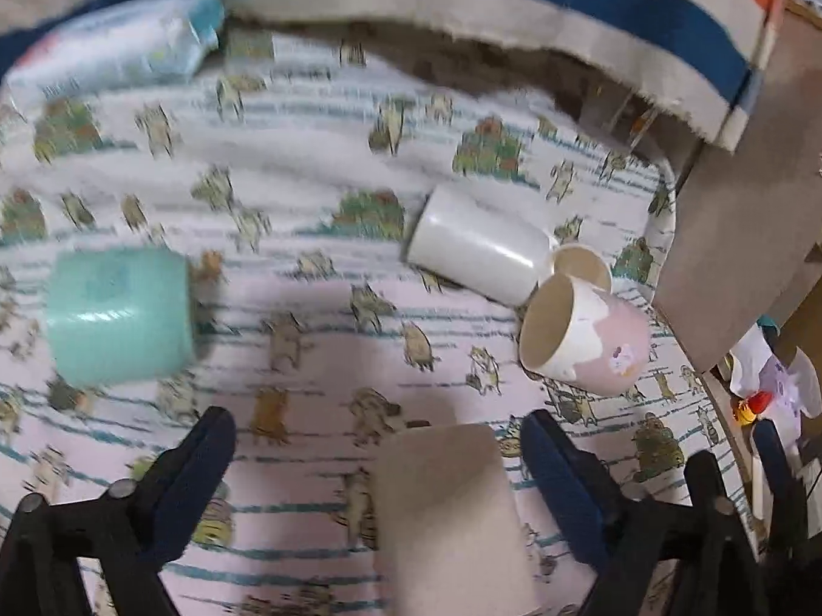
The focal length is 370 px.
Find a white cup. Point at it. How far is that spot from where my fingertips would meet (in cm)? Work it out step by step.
Where the fingertips would meet: pixel (374, 404), depth ≈ 13.1 cm
White cup: pixel (475, 251), depth ≈ 30.4 cm
Ahead = object depth − fingertip depth = 30.4 − 13.1 = 17.3 cm
Right of the fingertips ≈ 8.4 cm
Down from the fingertips ≈ -8.2 cm
Distance = √(ahead² + right² + down²) = √(17.3² + 8.4² + (-8.2)²) = 20.9 cm
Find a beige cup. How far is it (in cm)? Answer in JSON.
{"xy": [453, 530], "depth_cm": 14.2}
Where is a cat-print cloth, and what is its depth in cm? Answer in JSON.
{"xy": [305, 363], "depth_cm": 26.4}
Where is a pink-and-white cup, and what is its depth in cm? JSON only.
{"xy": [584, 336], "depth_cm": 23.6}
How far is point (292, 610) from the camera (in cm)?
15.1
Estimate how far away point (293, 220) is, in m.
0.36
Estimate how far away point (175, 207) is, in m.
0.31
